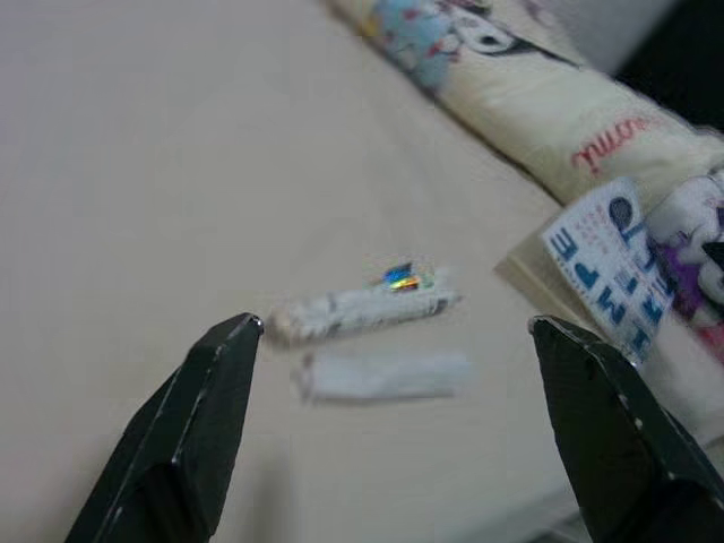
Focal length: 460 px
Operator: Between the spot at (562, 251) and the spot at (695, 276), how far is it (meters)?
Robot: 0.198 m
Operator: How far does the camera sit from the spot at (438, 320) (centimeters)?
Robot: 31.6 cm
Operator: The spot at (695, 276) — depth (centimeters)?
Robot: 47.8 cm
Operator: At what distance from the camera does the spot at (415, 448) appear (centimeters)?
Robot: 24.8 cm
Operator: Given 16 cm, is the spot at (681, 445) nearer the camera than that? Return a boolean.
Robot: true
